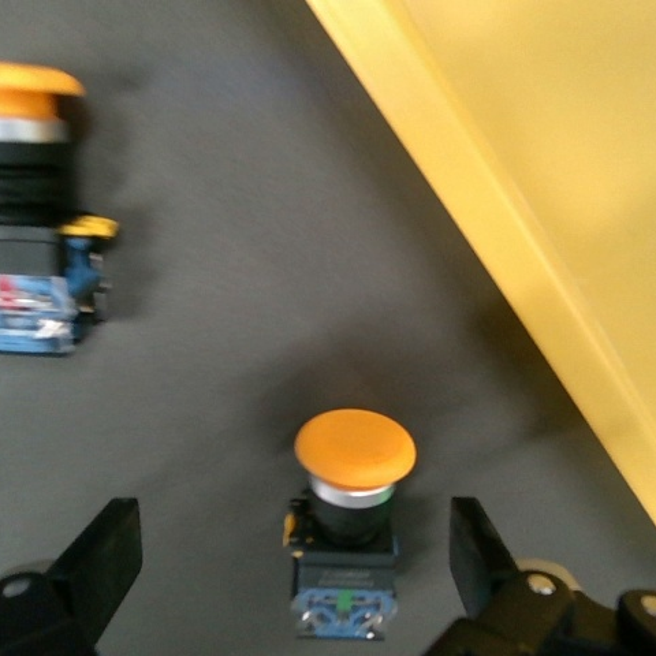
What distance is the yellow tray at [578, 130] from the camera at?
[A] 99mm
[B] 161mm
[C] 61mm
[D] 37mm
[B]
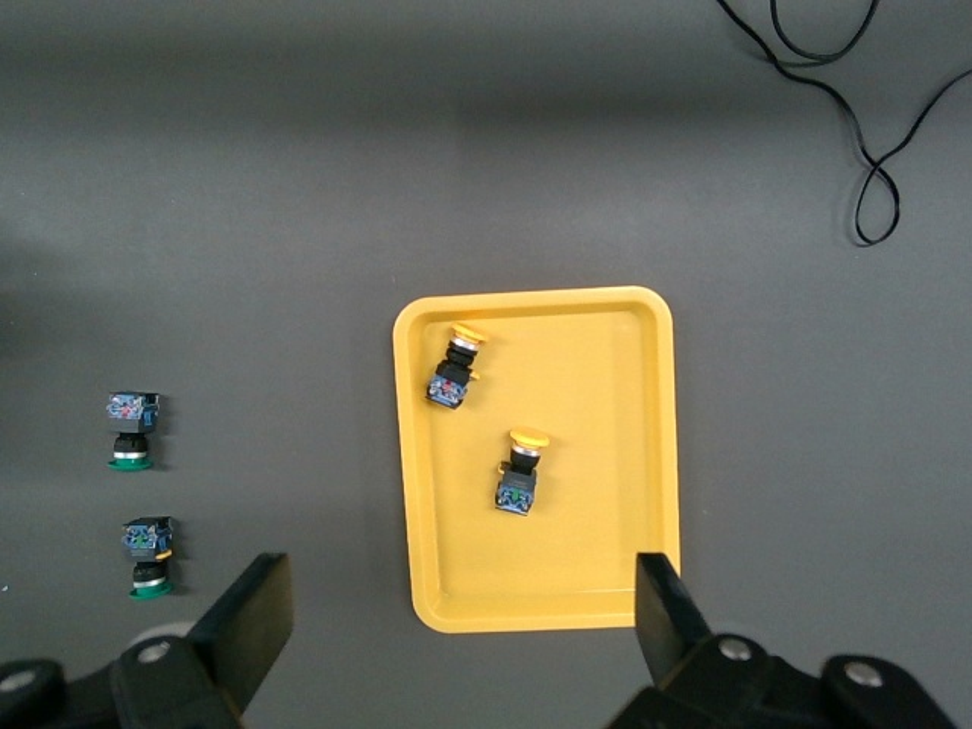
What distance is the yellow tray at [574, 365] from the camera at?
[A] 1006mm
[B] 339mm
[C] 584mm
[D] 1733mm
[C]
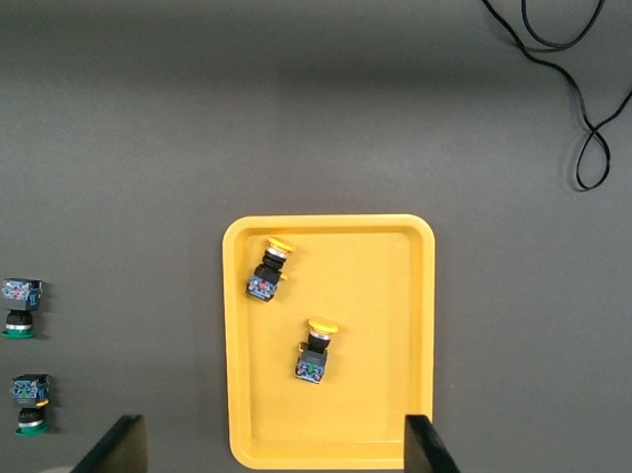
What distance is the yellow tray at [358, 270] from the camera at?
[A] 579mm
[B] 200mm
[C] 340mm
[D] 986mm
[A]
